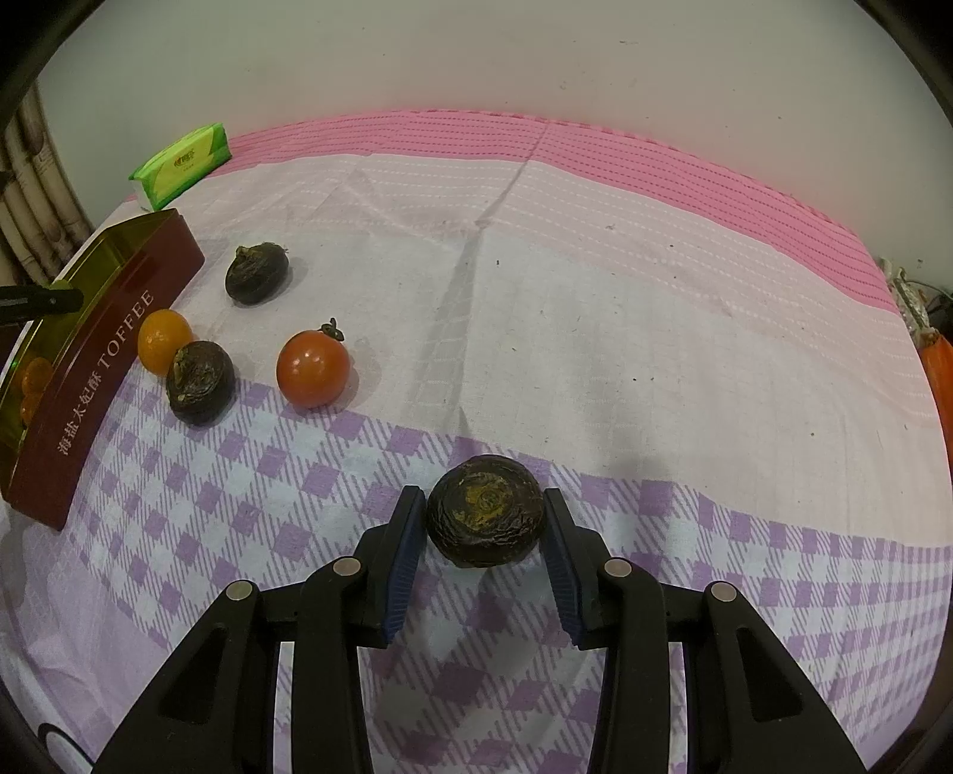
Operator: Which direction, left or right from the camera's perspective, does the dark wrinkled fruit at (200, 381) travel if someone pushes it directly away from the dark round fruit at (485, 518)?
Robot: left
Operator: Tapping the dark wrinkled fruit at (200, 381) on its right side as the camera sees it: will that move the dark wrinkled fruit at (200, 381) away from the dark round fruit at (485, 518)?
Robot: yes
